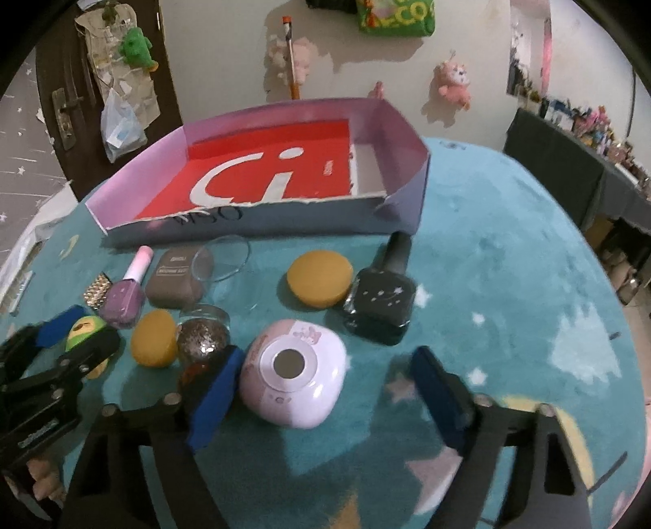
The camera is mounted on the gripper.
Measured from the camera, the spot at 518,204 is 8.2 inches away.
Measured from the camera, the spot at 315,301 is 5.3 inches away.
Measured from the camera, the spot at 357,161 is 10.7 inches away.
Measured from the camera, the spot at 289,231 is 7.2 inches away.
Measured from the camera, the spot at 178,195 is 10.2 inches away.
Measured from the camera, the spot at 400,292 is 4.9 inches away.
